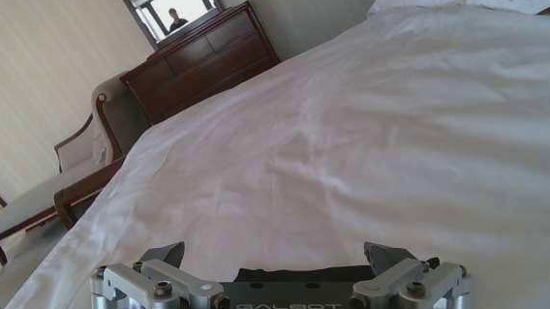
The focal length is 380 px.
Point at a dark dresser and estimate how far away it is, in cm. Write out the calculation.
Pixel: (228, 48)
Edges: (135, 94), (262, 31)
Apparent size = √((262 − 135)² + (94 − 31)²) = 142 px
Physical size ≈ 112.0 cm
Depth = focal length × physical size ÷ apparent size = 380 × 112.0 ÷ 142 = 299.7 cm
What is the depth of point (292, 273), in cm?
39.6
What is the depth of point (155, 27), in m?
3.22
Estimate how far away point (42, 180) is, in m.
3.91
